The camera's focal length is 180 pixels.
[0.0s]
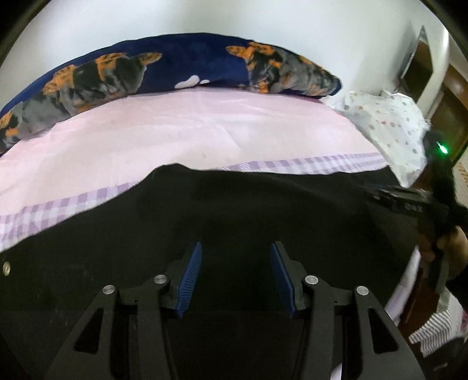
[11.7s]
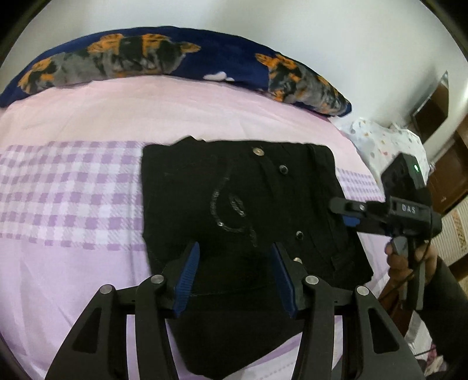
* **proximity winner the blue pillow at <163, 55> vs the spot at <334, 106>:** blue pillow at <163, 55>
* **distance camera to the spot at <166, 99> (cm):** 26
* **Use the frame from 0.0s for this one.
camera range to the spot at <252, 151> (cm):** 24
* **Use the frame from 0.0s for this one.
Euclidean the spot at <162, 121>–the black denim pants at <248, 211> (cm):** 20
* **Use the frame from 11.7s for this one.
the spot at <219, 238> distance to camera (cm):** 14
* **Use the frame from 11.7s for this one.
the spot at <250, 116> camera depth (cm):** 33
